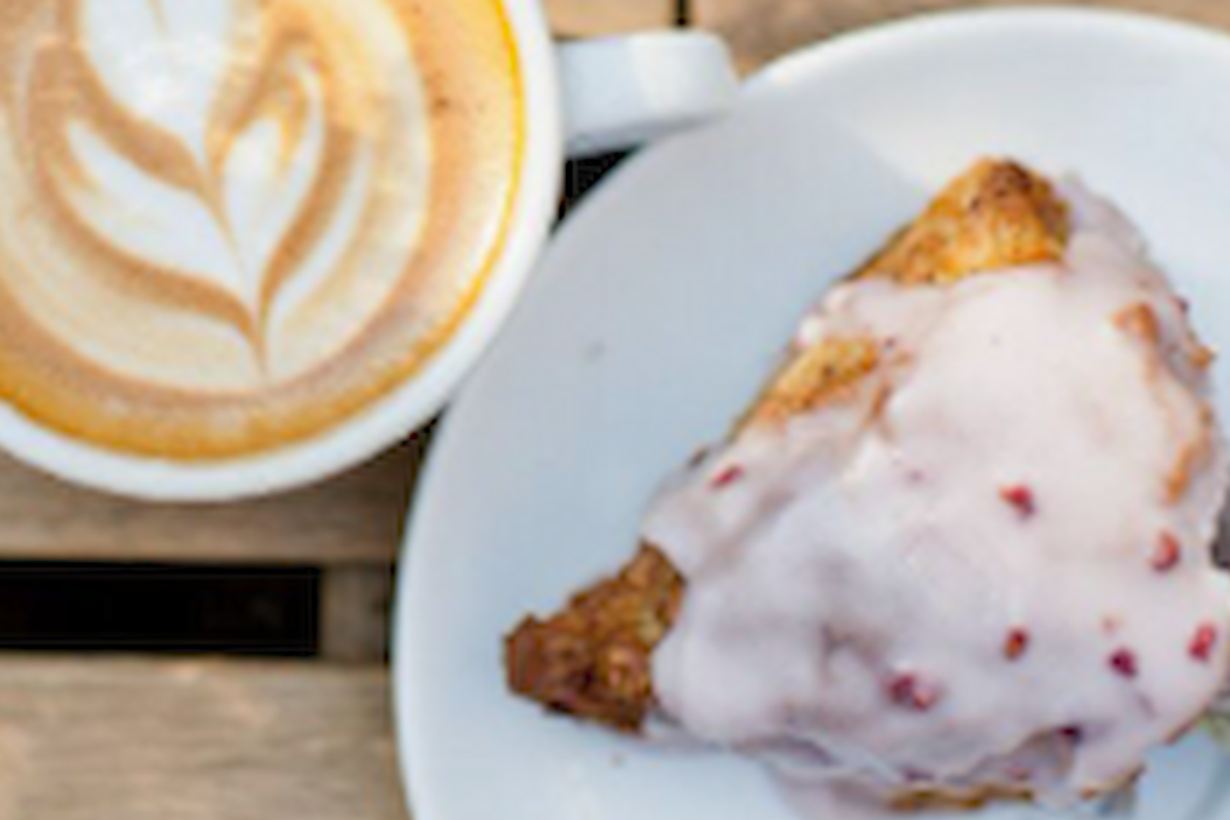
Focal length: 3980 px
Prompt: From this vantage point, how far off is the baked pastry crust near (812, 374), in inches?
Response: Approx. 22.0 inches.

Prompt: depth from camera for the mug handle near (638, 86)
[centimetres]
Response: Approx. 53.2 centimetres.

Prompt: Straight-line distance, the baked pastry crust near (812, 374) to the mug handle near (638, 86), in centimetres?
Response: Approx. 5.5 centimetres.

